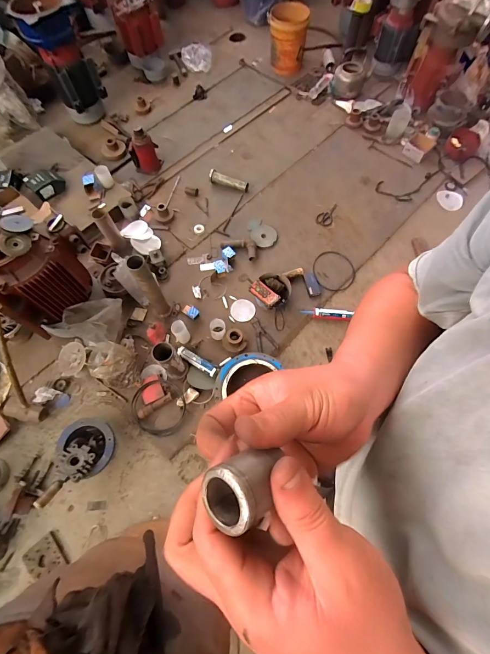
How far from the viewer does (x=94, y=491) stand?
1383 millimetres

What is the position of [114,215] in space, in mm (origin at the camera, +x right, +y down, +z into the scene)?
(-868, -738, 2068)

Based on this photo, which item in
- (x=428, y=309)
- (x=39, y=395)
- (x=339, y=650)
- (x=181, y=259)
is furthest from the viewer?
(x=181, y=259)

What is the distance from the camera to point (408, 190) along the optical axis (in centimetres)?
221.9

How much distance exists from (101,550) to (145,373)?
2.558ft

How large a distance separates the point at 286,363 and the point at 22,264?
1239mm

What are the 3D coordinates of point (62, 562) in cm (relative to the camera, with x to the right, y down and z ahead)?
(-74.7, 96.1, 126.5)

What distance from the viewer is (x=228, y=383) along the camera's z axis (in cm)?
146.4

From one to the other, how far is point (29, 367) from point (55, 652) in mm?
1468

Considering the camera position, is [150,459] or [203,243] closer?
[150,459]

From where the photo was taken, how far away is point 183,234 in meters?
2.068

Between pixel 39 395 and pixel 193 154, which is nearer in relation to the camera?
pixel 39 395

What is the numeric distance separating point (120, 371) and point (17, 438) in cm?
59.1

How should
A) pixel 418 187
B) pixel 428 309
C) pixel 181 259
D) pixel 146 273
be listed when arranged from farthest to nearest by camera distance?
pixel 418 187 → pixel 181 259 → pixel 146 273 → pixel 428 309

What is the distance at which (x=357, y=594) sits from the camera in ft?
0.505

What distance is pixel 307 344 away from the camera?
5.419 feet

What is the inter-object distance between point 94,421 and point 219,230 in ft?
4.430

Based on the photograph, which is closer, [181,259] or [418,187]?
[181,259]

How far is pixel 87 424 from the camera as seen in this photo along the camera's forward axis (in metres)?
1.423

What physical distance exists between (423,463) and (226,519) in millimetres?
177

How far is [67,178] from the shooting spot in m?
2.154

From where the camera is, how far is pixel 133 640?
518mm

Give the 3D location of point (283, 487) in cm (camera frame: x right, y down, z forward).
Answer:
(2.0, 8.3, 16.3)
